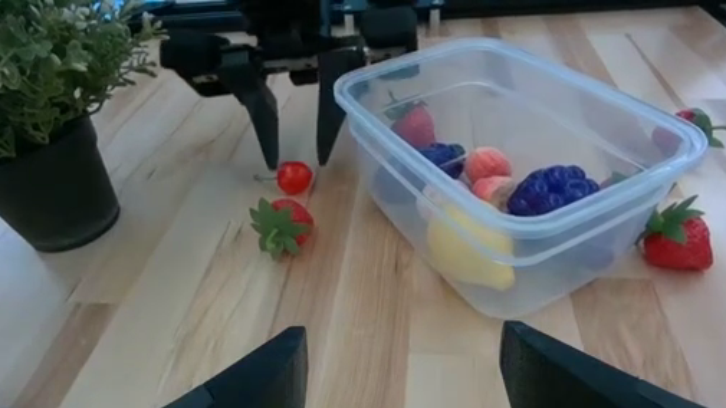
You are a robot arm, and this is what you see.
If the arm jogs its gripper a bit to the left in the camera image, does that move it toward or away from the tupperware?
away from

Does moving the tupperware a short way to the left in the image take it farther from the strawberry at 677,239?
yes

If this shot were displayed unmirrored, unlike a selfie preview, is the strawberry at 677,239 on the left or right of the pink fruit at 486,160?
right

